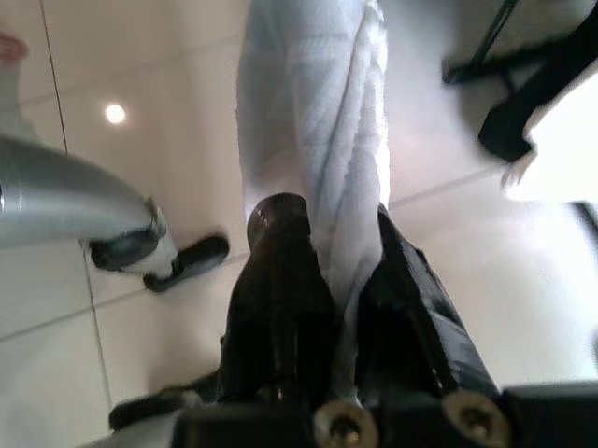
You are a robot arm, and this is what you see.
From this vantage point, how far off is the spot at pixel column 153, row 286? No need to be exact.
about 71 cm
From this vantage point, how far off is the spot at pixel column 562, row 350? No need to be exact.
about 69 cm
From this vantage point, how far off is the spot at pixel column 177, row 27? No need to be exact.
about 95 cm
From this vantage point, how far off is the spot at pixel column 355, row 324? No need to be exact.
about 6 cm
From this vantage point, how far off is the spot at pixel column 437, row 16? No need to be exact.
about 96 cm
